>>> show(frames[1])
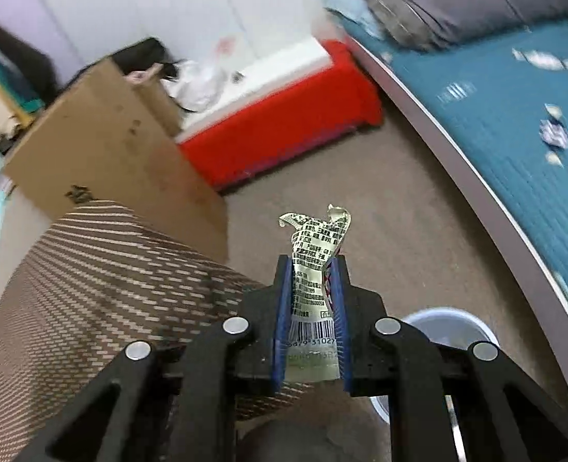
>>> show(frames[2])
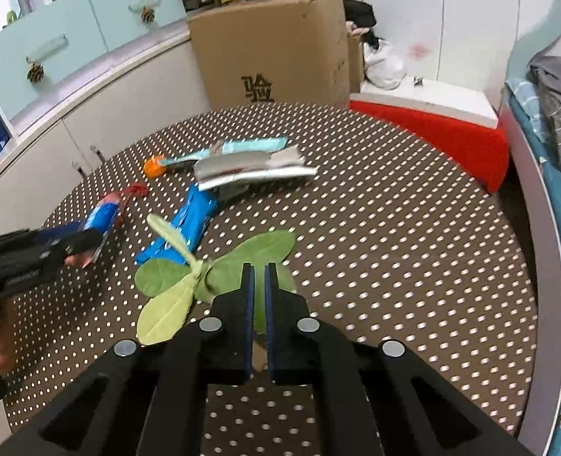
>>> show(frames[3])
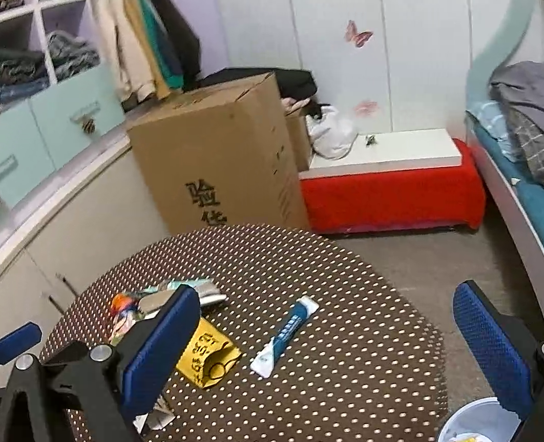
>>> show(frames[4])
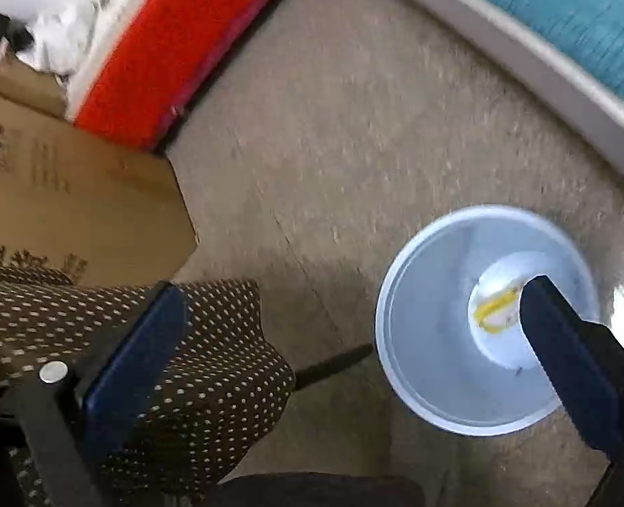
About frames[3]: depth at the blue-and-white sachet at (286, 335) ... 0.33 m.
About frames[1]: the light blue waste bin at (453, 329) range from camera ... 0.56 m.
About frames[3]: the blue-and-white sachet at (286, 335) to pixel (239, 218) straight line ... 0.73 m.
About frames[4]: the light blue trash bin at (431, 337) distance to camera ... 0.56 m.
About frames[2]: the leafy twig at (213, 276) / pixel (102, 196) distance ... 0.22 m.
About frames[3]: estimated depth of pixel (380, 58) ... 1.21 m.
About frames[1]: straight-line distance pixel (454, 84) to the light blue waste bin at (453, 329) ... 0.55 m.
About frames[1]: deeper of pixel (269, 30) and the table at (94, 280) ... Pixel (269, 30).
